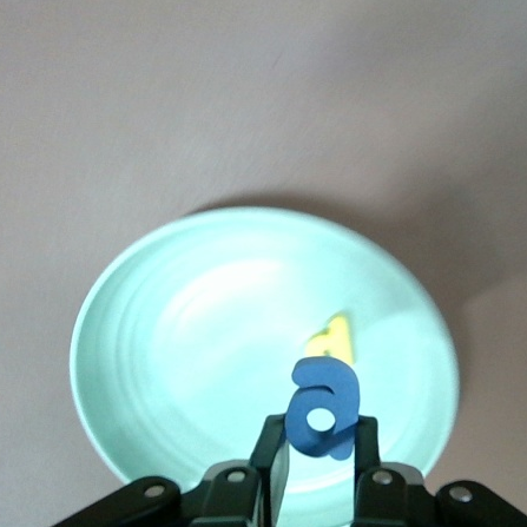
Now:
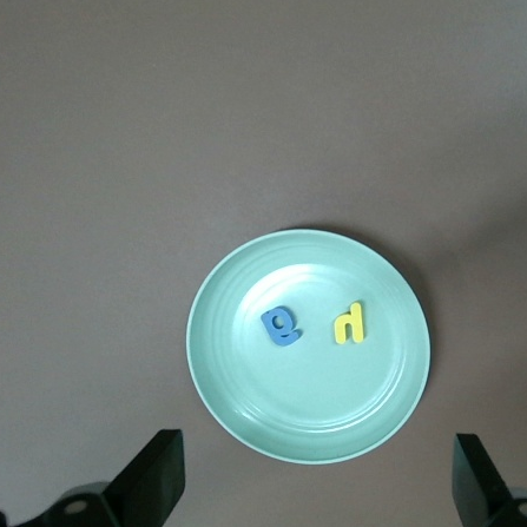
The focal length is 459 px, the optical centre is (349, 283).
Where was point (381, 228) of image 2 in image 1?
[373, 198]
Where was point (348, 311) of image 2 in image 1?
[326, 329]
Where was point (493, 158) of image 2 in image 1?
out of view
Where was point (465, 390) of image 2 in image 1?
[497, 427]
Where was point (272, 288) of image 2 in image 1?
[204, 299]
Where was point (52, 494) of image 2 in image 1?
out of view
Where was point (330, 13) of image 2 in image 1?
out of view
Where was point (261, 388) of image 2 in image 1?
[202, 438]
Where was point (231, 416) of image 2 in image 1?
hidden
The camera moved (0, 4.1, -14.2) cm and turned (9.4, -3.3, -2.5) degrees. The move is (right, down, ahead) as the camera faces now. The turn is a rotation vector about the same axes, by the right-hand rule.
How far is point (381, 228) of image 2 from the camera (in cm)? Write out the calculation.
Match in image 1: (373, 198)
Lens distortion: small
With the camera's turn undone = (373, 198) rotated by (-9.4, 3.3, 2.5) degrees = (401, 276)
Parallax in y = 276 - 228 = 48 px
Pixels from centre = 276 - 283 = -7 px
Depth = (focal length * move down - pixels from centre * move ahead) / parallax = (459 * 4.1 - (-7) * (-14.2)) / 48 = (1881.9 - 99.4) / 48 = 1782.5 / 48 = 37.1 cm
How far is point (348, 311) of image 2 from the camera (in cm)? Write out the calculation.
Match in image 1: (326, 329)
Lens distortion: small
With the camera's turn undone = (326, 329) rotated by (-9.4, 3.3, 2.5) degrees = (348, 406)
Parallax in y = 406 - 311 = 95 px
Pixels from centre = 406 - 283 = 123 px
Depth = (focal length * move down - pixels from centre * move ahead) / parallax = (459 * 4.1 - 123 * (-14.2)) / 95 = (1881.9 - (-1746.6)) / 95 = 3628.5 / 95 = 38.2 cm
